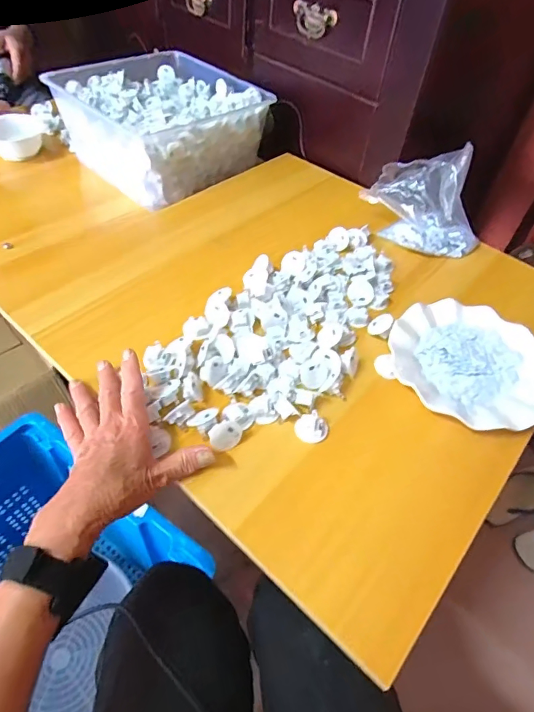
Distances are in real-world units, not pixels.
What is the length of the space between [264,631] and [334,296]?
38.4 centimetres

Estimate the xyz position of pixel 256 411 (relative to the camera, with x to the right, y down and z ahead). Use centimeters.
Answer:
(-1.1, 5.6, 44.8)

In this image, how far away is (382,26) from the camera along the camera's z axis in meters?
0.639

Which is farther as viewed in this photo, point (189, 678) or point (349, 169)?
point (349, 169)

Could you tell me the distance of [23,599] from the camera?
300 mm

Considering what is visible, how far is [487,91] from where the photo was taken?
1.166 meters

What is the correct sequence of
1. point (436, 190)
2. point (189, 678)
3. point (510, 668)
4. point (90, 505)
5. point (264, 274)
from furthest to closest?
point (510, 668), point (436, 190), point (264, 274), point (189, 678), point (90, 505)

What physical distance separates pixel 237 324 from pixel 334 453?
18.9 cm

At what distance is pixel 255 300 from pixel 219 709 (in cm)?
41.2

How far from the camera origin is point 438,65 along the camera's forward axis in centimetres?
120.7

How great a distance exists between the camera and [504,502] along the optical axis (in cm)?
97.0

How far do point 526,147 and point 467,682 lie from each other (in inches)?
48.05

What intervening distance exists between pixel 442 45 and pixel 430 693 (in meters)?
1.491

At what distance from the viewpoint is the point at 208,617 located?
434 mm

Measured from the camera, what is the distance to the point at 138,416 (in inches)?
15.86

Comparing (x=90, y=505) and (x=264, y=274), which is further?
(x=264, y=274)

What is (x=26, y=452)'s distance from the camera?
734 millimetres

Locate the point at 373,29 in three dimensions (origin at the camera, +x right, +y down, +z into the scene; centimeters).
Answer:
(15.7, -48.2, 64.8)

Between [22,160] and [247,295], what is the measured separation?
605 millimetres

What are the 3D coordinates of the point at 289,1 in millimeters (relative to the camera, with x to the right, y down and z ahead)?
(37, -587, 728)

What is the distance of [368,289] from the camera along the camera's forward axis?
57.5cm

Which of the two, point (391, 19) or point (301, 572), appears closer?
point (301, 572)

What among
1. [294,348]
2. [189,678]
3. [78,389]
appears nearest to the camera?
[189,678]
